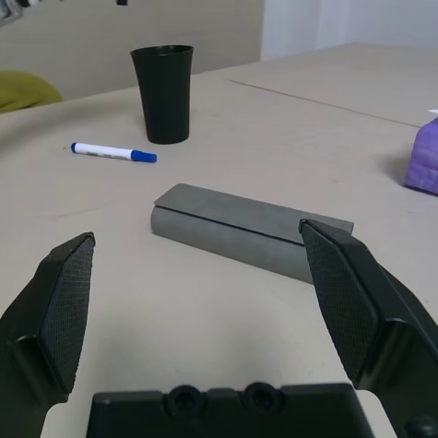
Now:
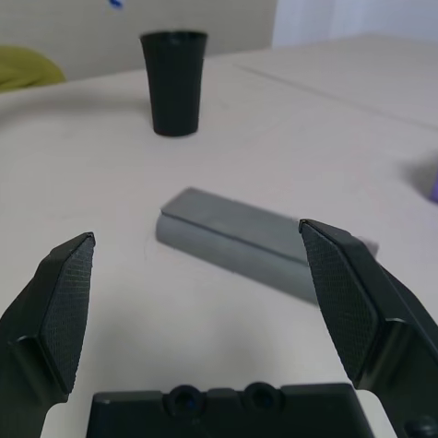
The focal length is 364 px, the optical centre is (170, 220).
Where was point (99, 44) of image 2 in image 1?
[94, 66]
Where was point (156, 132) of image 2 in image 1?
[150, 141]
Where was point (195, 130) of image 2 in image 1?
[187, 137]
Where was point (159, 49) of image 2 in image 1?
[148, 60]
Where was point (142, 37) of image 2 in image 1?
[133, 52]
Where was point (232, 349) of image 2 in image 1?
[224, 322]
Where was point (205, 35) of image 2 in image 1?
[191, 47]
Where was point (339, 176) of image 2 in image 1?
[322, 171]
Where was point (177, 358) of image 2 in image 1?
[173, 331]
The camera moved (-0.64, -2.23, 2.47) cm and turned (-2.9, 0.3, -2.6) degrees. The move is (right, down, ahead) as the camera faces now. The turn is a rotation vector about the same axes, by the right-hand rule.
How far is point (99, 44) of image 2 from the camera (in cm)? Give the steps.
Same point in image 1: (94, 66)
Lens distortion: small
Corrected for the turn = (94, 66) rotated by (2.9, -0.3, 2.6) degrees = (98, 40)
Shift in y = 40 - 44 = -4 px, too small to triangulate
Depth ≈ 107.2 cm
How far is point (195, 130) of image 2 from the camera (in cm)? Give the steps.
Same point in image 1: (187, 137)
Lens distortion: small
Corrected for the turn = (187, 137) rotated by (2.9, -0.3, 2.6) degrees = (190, 118)
Shift in y = 118 - 130 = -12 px
Pixels from centre = 118 - 220 = -102 px
Depth = (focal length × move down - pixels from centre × move ahead) / shift = (364 × (-2.23) - (-102) × 2.47) / (-12) = (-811.72 - (-251.94)) / (-12) = -559.78 / (-12) = 46.6 cm
